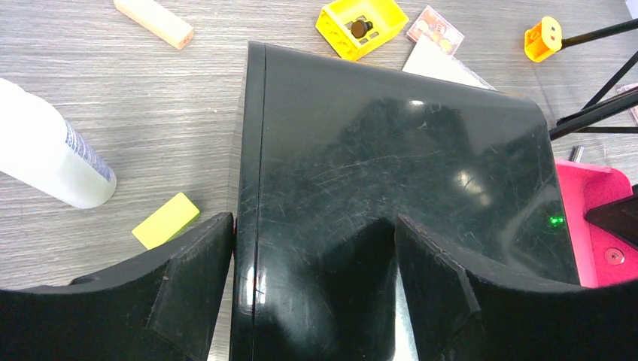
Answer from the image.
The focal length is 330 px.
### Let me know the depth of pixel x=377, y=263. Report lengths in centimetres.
14.1 centimetres

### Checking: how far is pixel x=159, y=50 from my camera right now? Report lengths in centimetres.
33.3 centimetres

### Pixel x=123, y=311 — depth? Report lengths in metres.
0.065 metres

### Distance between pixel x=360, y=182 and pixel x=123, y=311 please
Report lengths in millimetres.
106 millimetres

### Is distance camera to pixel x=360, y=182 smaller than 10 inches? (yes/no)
yes

